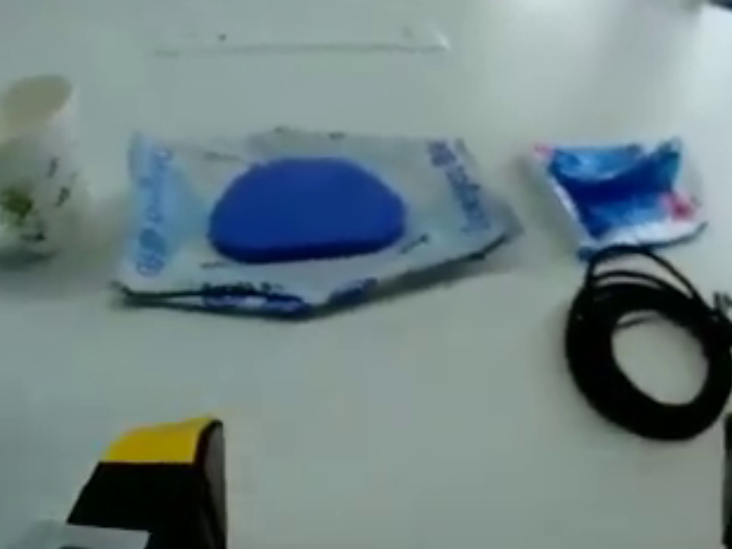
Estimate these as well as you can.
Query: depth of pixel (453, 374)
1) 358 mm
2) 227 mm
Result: 2
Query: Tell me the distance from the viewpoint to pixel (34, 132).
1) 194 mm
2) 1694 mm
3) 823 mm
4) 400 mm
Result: 1
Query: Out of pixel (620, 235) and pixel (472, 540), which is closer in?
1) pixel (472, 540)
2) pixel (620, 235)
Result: 1
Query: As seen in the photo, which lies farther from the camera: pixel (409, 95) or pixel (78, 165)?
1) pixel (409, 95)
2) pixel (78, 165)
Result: 1
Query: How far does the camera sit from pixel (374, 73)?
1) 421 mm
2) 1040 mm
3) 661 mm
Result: 1
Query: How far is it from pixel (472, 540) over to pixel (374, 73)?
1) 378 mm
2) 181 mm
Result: 1
